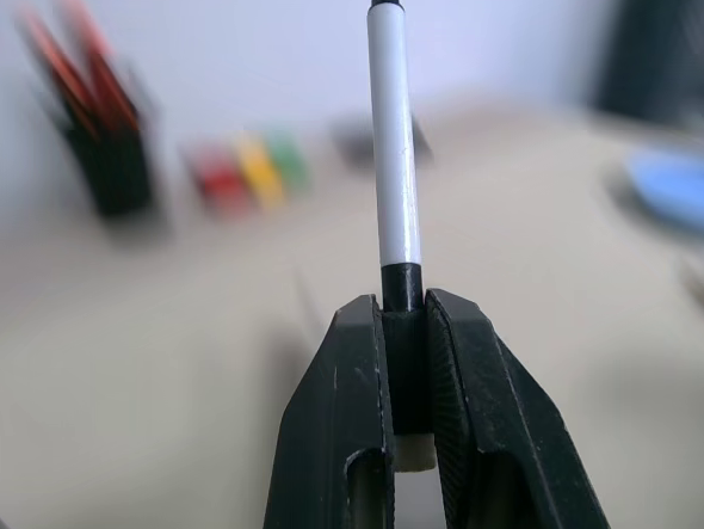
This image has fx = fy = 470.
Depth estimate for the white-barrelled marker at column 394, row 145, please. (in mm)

~107 millimetres.

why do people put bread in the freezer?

freezing it keeps it from going stale or mouldy for much longer.

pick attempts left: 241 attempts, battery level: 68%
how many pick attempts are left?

241 attempts

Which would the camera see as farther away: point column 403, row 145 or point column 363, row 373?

Point column 403, row 145.

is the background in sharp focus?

no, the background is very blurry.

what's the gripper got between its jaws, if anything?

it's holding a white pen or marker with black ends.

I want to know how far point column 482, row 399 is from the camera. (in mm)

~64 millimetres.

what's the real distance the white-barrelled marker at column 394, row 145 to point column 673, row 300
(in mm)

~349 millimetres.

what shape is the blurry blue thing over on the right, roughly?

rounded, like a dish

